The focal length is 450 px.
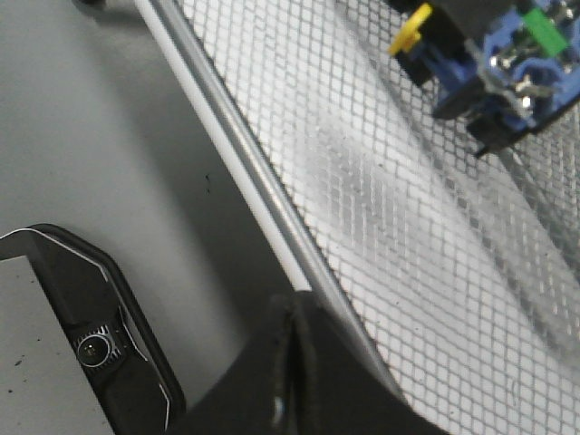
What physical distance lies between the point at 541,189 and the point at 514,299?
0.197 feet

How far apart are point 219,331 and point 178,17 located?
0.807 metres

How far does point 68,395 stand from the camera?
64.5 centimetres

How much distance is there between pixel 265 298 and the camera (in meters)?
0.949

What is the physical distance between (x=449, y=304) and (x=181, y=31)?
0.176m

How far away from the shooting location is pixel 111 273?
0.826 meters

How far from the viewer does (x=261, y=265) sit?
961 millimetres

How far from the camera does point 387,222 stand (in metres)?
0.217

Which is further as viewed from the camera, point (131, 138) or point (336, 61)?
point (131, 138)

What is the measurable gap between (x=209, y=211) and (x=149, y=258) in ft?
0.522

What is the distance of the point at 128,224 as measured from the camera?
0.947m

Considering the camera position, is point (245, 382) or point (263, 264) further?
point (263, 264)

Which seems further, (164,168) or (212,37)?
(164,168)

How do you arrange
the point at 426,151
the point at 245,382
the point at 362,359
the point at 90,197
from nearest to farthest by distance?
the point at 245,382, the point at 362,359, the point at 426,151, the point at 90,197

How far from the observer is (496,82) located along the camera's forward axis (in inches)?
5.76

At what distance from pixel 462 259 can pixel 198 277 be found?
780 millimetres

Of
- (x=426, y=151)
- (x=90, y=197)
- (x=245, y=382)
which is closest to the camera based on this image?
(x=245, y=382)

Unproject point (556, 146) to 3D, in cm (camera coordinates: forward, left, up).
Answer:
(23.9, -14.3, 3.2)

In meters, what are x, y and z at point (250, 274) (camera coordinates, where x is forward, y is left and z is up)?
(0.954, 0.078, -0.144)

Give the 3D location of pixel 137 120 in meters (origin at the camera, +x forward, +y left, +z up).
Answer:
(0.994, 0.332, 0.193)

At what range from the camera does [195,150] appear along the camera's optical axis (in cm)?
98.9

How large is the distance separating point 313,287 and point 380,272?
0.038 meters

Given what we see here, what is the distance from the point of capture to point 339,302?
184mm
